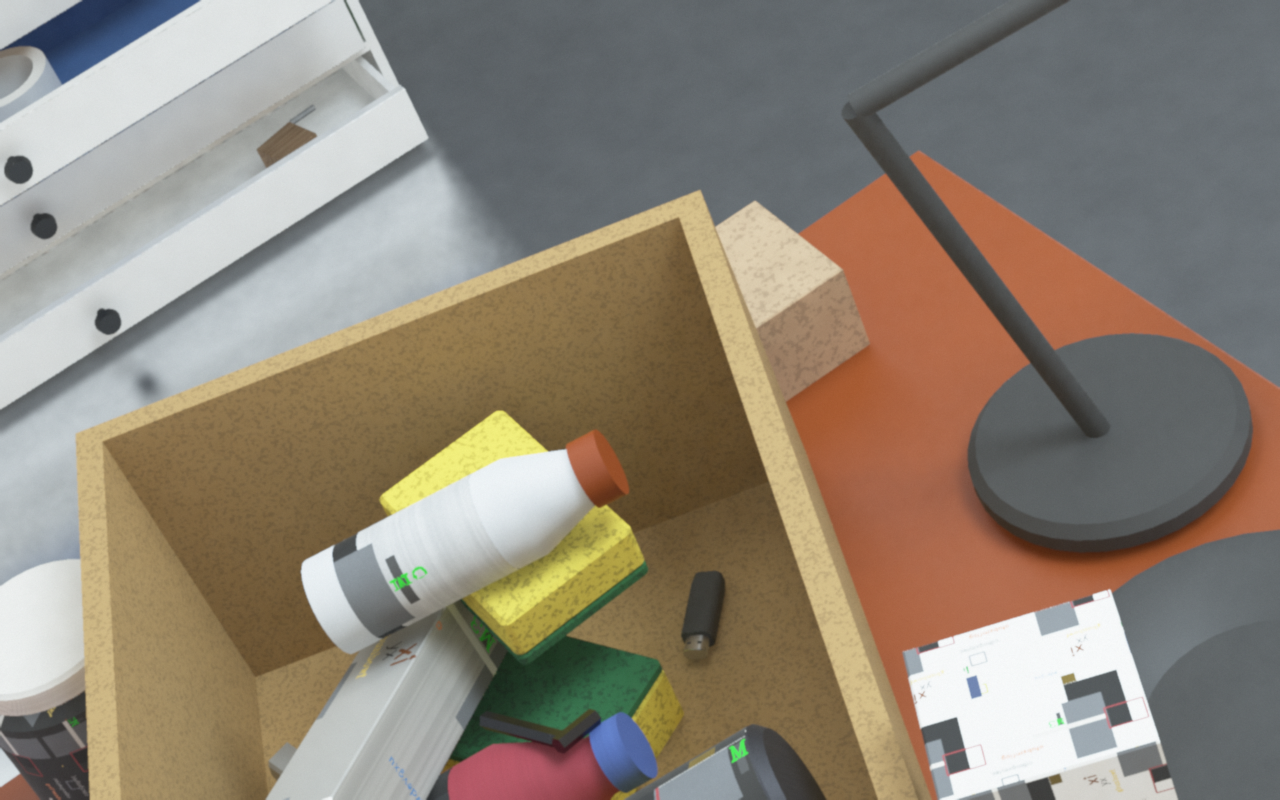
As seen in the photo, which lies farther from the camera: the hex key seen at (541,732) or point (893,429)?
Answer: point (893,429)
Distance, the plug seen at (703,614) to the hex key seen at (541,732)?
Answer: 0.15m
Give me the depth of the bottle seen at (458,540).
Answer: 1.10m
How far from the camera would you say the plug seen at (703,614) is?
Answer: 1.22m
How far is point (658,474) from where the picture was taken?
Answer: 1.27m
